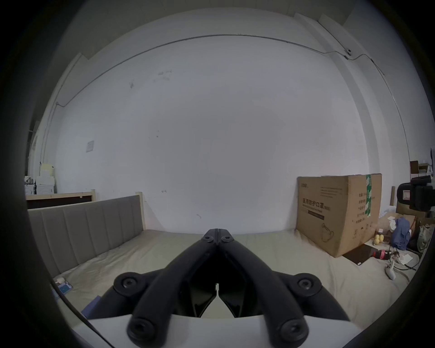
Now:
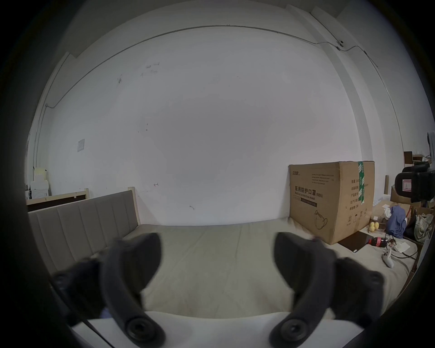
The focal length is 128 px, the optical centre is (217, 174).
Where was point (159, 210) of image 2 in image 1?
[165, 216]
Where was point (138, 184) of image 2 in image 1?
[146, 189]
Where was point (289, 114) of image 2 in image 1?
[299, 125]
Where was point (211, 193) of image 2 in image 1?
[219, 202]
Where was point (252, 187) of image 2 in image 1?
[260, 198]
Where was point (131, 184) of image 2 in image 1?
[139, 188]
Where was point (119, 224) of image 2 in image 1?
[125, 228]
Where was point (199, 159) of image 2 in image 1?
[209, 168]
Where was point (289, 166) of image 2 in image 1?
[298, 178]
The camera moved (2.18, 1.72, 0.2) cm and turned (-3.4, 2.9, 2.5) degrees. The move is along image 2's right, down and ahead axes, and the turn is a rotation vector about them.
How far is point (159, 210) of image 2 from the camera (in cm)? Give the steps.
Match in image 1: (165, 216)
Lens distortion: too large to triangulate
Estimated depth ~ 112.8 cm
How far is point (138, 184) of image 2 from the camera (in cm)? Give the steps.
Match in image 1: (146, 189)
Lens distortion: too large to triangulate
Estimated depth ~ 112.4 cm
